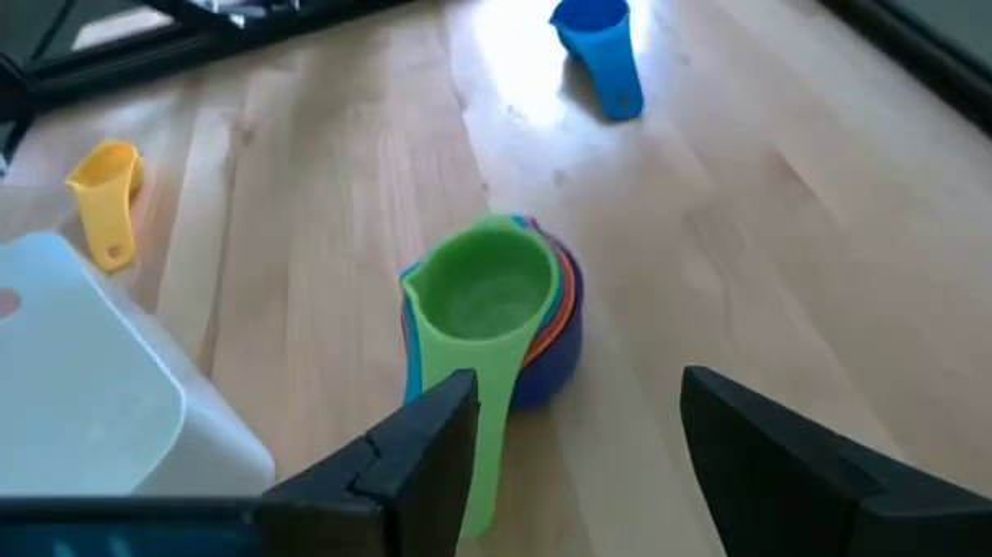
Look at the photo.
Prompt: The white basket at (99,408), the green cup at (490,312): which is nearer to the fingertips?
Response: Go with the green cup.

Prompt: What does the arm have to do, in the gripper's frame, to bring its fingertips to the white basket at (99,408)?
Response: It's 25.8 cm to the left, 11.1 cm down and 16.5 cm forward in the gripper's frame.

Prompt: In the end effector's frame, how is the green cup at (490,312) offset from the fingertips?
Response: In the end effector's own frame, reaching the green cup at (490,312) takes a move of 2.8 cm to the left, 3.7 cm down and 13.1 cm forward.

